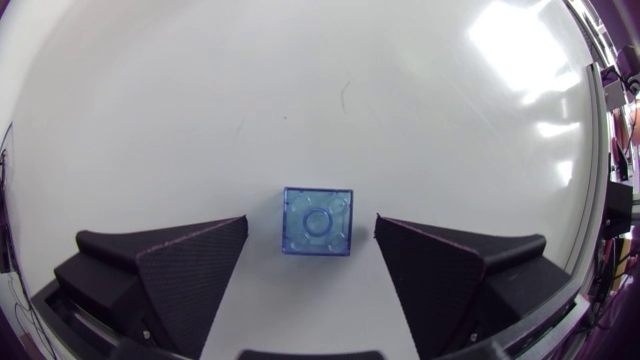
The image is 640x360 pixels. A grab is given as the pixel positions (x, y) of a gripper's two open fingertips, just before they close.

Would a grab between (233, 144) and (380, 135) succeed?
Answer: No

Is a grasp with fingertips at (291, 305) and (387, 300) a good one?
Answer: No

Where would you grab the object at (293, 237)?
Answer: [[262, 218], [367, 220]]

